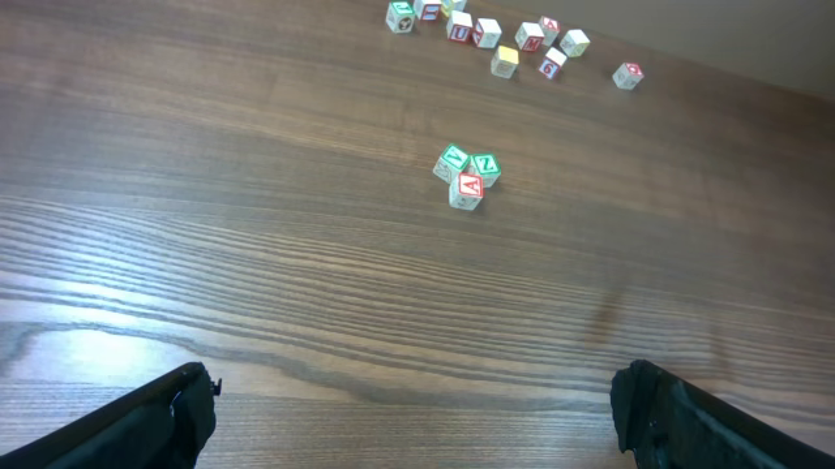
Q1. To grab the cube @ (x=453, y=162), do I steer left or right?
(A) right
(B) left
A1. (A) right

